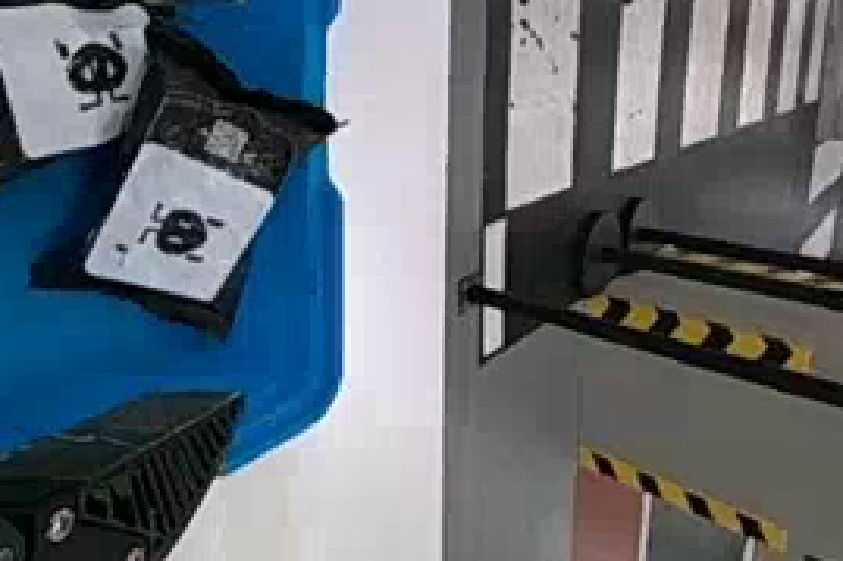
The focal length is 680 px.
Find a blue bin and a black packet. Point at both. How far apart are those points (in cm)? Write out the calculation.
Blue bin: pixel (32, 358), depth ≈ 30.1 cm
Black packet: pixel (217, 142), depth ≈ 28.0 cm
Gap in the image plane ≈ 13.3 cm
Depth gap = 30.1 − 28.0 = 2.1 cm
Distance = √(gap in the image plane² + depth gap²) = √(13.3² + 2.1²) = 13.5 cm
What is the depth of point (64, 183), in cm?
29.7
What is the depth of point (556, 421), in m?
2.517
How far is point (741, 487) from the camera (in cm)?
233.4
